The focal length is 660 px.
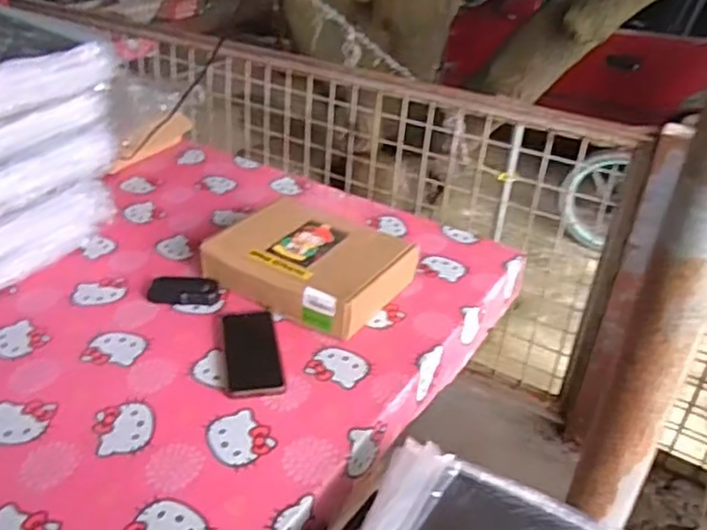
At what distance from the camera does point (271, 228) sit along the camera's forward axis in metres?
1.088

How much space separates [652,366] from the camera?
572mm

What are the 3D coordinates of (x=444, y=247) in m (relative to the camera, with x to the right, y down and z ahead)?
(0.170, -0.032, 1.248)

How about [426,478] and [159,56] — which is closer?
[426,478]

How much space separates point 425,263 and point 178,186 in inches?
22.93

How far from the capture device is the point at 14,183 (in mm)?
940

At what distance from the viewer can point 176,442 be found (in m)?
0.776

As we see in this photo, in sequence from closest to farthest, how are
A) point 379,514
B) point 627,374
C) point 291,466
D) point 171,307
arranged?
point 627,374
point 379,514
point 291,466
point 171,307

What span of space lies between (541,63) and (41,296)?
1.865 metres

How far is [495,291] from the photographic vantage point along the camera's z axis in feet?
3.684

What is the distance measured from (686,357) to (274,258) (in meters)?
0.606

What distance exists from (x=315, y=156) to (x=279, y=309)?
1.860 ft

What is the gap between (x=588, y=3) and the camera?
6.934 feet

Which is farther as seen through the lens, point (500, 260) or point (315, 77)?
point (315, 77)

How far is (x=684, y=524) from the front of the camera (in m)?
1.298

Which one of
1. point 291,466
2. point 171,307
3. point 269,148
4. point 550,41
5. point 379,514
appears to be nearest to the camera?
point 379,514

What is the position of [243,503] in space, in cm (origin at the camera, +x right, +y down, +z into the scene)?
(-11.9, 25.9, 71.0)

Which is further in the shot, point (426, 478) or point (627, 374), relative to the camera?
point (426, 478)

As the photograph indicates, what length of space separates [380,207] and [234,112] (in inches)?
18.54

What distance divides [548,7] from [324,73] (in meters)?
1.143

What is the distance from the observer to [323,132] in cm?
144.1

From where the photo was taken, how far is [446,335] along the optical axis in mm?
990

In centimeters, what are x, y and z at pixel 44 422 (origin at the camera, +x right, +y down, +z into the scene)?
(-38.2, 19.5, 79.5)
